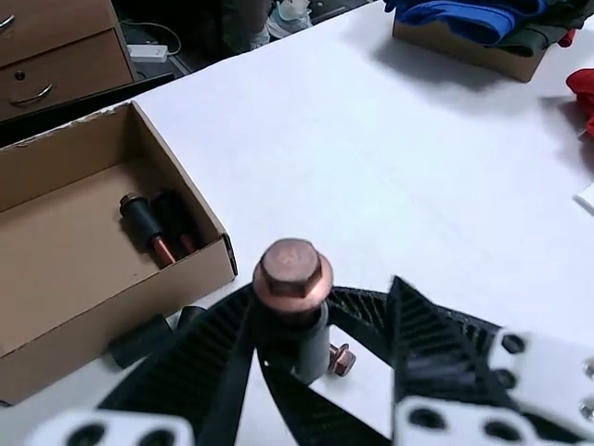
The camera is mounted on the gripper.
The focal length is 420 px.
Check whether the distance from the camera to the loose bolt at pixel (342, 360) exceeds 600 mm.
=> no
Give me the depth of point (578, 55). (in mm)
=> roughly 444 mm
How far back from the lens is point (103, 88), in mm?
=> roughly 1154 mm
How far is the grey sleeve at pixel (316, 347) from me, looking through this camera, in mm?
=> roughly 134 mm
